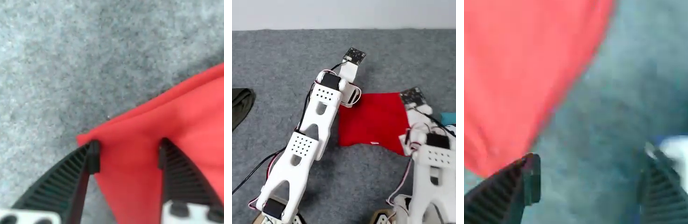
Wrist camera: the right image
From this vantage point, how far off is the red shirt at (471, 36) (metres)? Roughly 0.162 m.
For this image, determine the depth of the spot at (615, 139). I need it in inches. Roughly 7.3 in.
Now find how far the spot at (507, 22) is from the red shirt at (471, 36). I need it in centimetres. Roughly 2.0 cm.
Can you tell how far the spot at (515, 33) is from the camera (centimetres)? Roughly 16.7 cm.
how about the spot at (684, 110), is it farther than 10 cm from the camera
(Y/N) Y.
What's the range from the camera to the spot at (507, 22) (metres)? Roughly 0.166 m.
